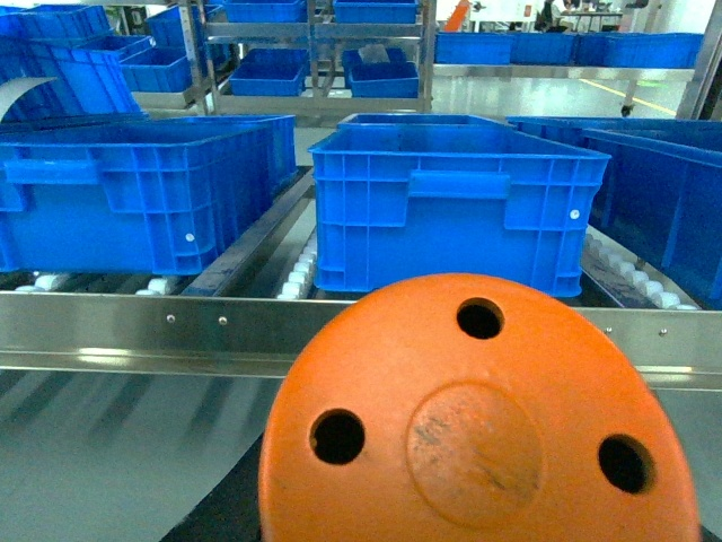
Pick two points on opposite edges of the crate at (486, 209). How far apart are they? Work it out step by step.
Physical size: about 29.8 cm
Edges: (317, 206), (587, 212)
Size in pixels = sqrt((587 - 317)^2 + (212 - 206)^2) = 270 px
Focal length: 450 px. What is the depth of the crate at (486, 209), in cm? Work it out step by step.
Distance from the camera = focal length * physical size / size in pixels = 450 * 29.8 / 270 = 49.7 cm
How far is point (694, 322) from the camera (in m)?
0.475
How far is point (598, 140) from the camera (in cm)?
81.6
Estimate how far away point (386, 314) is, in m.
0.079
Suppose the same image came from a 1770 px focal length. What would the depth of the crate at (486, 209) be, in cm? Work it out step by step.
Distance from the camera = focal length * physical size / size in pixels = 1770 * 29.8 / 270 = 195.4 cm
